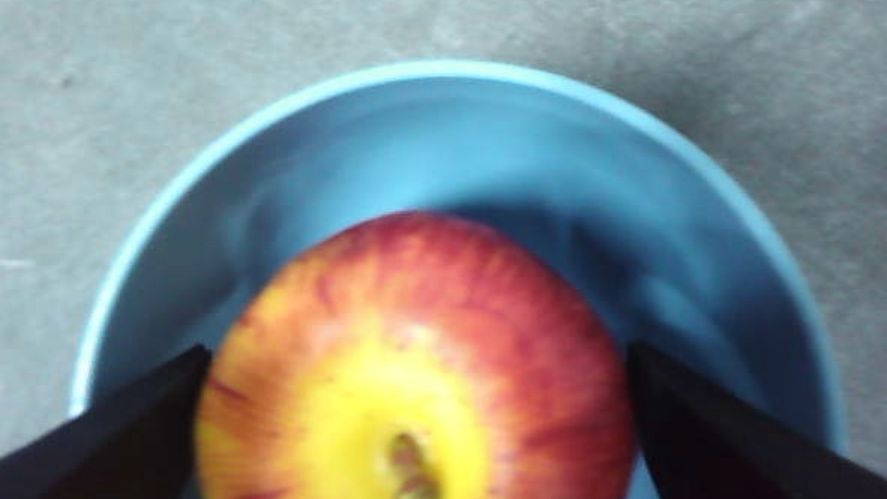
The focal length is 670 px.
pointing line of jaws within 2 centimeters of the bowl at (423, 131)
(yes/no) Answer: No
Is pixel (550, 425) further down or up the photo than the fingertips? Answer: Down
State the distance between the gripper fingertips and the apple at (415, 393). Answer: 2.6 centimeters
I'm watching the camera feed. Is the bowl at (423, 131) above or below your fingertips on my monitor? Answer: Above
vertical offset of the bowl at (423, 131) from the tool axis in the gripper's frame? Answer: Up by 3.8 centimeters
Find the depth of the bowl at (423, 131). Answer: 13.0 centimeters
